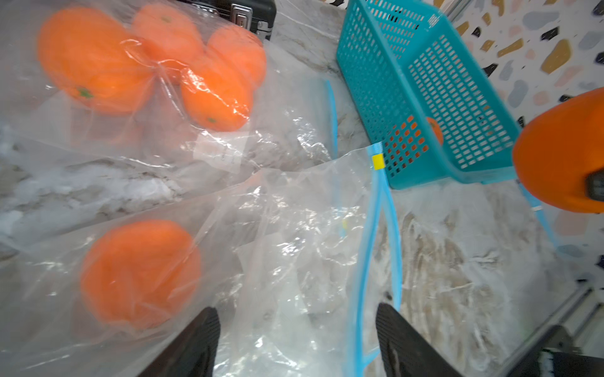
From fingertips to the black case at 252,14, what's the distance, in cm? Round it. -> Around 34 cm to the black case at 252,14.
From fingertips to the orange at 91,57, what's the distance, in cm? Round it. -> Around 22 cm to the orange at 91,57.
From fingertips to the bag at 263,249, what's the distance, in cm? Round it. -> Around 13 cm to the bag at 263,249.
